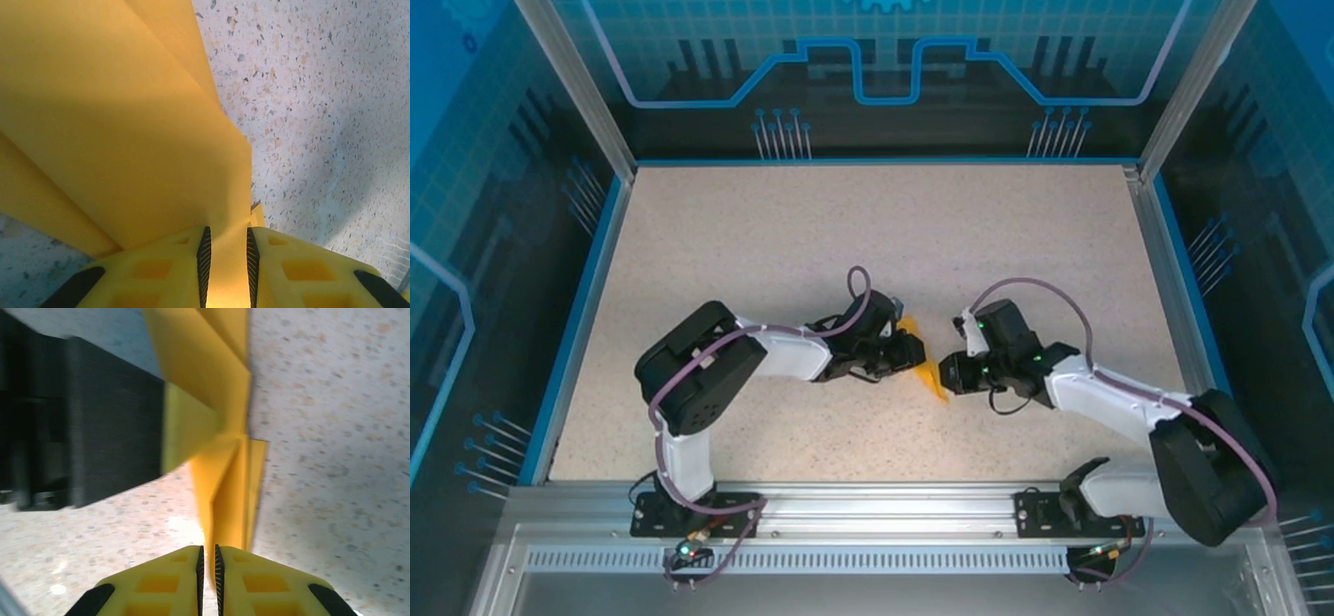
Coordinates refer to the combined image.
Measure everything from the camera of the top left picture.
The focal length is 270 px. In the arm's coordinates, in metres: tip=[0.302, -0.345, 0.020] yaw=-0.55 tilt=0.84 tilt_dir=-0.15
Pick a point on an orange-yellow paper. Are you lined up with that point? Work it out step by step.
Orange-yellow paper: at (126, 125)
Going straight down, the gripper lands at: (215, 232)
Error right in the picture ≈ -0.030 m
Error up in the picture ≈ 0.041 m
Picture right, in the arm's axes = (cos(yaw), sin(yaw)) = (cos(-0.55), sin(-0.55)) = (0.853, -0.523)
Picture up, in the arm's axes = (-sin(yaw), cos(yaw)) = (0.523, 0.853)
Move = error right · picture right + error up · picture up = -0.030 · (0.853, -0.523) + 0.041 · (0.523, 0.853) = (-0.004, 0.051) m
New position = tip + move = (0.302, -0.345) + (-0.004, 0.051) = (0.298, -0.294) m
Length of the move = √((-0.004)² + 0.051²) = 0.051 m
Lined up (within 0.02 m)? 0.051 ≥ 0.02, so no
